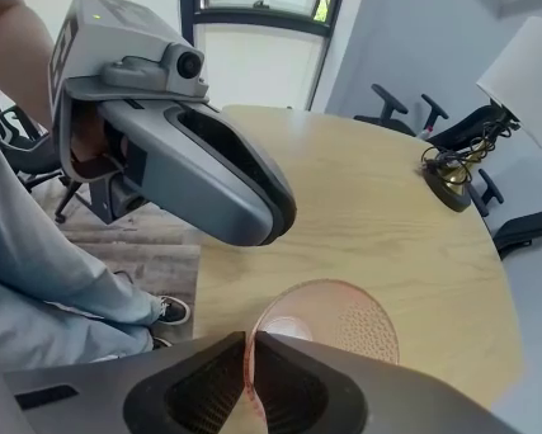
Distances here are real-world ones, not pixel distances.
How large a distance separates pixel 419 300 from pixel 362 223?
0.121 metres

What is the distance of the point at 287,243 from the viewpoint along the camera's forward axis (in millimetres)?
211

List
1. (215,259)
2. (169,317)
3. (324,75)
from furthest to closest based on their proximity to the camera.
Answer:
(324,75) → (169,317) → (215,259)

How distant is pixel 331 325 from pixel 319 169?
22.9 centimetres

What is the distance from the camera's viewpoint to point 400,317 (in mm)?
180

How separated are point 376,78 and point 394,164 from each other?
3.818ft

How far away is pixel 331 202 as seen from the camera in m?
0.257

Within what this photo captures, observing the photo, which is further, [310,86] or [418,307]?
[310,86]

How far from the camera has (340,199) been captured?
0.263 meters

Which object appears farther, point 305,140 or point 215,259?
point 305,140

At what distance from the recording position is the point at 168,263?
85.9cm

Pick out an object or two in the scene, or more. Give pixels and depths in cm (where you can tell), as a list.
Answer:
- cup [342, 312]: 12.5 cm
- lamp [476, 144]

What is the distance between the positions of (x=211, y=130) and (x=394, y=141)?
17.91 inches

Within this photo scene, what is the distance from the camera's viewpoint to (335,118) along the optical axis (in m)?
0.418

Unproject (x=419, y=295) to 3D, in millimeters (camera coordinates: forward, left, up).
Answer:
(200, -189, -92)

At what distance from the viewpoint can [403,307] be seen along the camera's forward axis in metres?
0.187

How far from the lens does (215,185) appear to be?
72mm

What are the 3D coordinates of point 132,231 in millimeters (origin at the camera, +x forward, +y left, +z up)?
(919, 779, -69)
